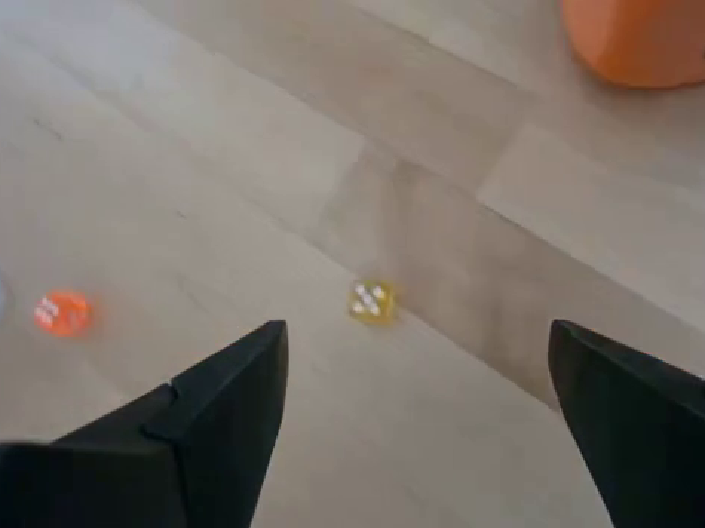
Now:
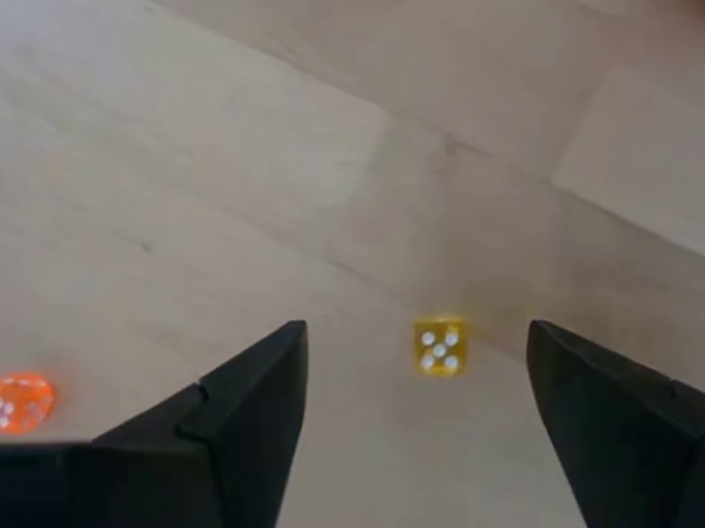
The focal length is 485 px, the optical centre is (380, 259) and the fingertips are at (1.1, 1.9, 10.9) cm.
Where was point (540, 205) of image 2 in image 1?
[468, 216]
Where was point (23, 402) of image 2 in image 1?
[65, 311]
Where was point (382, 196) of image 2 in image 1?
[353, 197]
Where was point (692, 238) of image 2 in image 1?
[578, 250]
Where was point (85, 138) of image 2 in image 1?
[157, 136]
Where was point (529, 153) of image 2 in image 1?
[464, 178]
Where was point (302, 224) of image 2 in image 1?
[294, 212]
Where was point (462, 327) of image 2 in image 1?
[391, 289]
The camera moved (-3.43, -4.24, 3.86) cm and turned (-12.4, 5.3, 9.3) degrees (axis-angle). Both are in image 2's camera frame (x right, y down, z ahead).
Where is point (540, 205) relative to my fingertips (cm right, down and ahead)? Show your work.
Same point in image 1: (468, 216)
Lens distortion: small
Without the rotation = (468, 216) rotated by (12.4, -5.3, -9.3) degrees = (408, 97)
Disparity in x = 408 - 540 = -132 px
Pixels from centre = 408 - 380 = 28 px
Depth = (focal length × move right - pixels from centre × move ahead) / disparity = (485 × (-3.43) - 28 × 3.86) / (-132) = (-1663.55 - 108.08) / (-132) = -1771.63 / (-132) = 13.4 cm
Right of the camera = (x - centre x) × depth / focal length = (540 - 380) × 13.4 / 485 = 4.4 cm
Down from the camera = (y - centre y) × depth / focal length = (205 - 259) × 13.4 / 485 = -1.5 cm
Offset = (right, down, depth) - fingertips = (4.4, -1.5, 13.4) - (1.1, 1.9, 10.9) = (3.3, -3.4, 2.5) cm
Between the fingers? no
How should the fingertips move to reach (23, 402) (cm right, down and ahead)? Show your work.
Same point in image 1: (65, 311)
Lens distortion: small
Without the rotation = (65, 311) rotated by (12.4, -5.3, -9.3) degrees = (6, 263)
Disparity in y = 263 - 402 = -139 px
Pixels from centre = 263 - 259 = 4 px
Depth = (focal length × move down - pixels from centre × move ahead) / disparity = (485 × (-4.24) - 4 × 3.86) / (-139) = (-2056.4 - 15.44) / (-139) = -2071.84 / (-139) = 14.9 cm
Right of the camera ≈ -11.1 cm
Down from the camera ≈ 4.5 cm
Offset = (right, down, depth) - fingertips = (-11.1, 4.5, 14.9) - (1.1, 1.9, 10.9) = (-12.2, 2.6, 4.0) cm
Between the fingers? no
